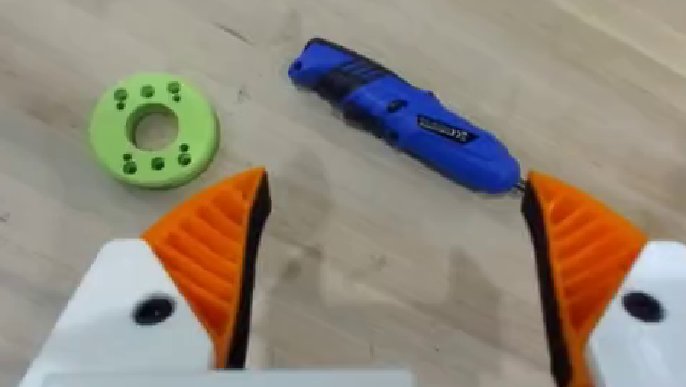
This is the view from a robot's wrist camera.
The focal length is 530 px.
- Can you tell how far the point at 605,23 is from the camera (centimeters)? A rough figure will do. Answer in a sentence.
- From where the picture was taken, the point at 605,23 is about 34 cm away.
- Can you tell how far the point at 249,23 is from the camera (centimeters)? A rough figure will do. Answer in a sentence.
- From where the picture was taken, the point at 249,23 is about 32 cm away.
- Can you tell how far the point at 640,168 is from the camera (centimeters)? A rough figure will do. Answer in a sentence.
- From where the picture was taken, the point at 640,168 is about 33 cm away.
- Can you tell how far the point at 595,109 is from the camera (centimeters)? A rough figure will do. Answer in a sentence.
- From where the picture was taken, the point at 595,109 is about 33 cm away.
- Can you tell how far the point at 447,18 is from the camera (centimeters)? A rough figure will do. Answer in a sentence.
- From where the picture was taken, the point at 447,18 is about 33 cm away.
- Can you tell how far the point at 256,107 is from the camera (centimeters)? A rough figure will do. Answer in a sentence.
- From where the picture was taken, the point at 256,107 is about 30 cm away.
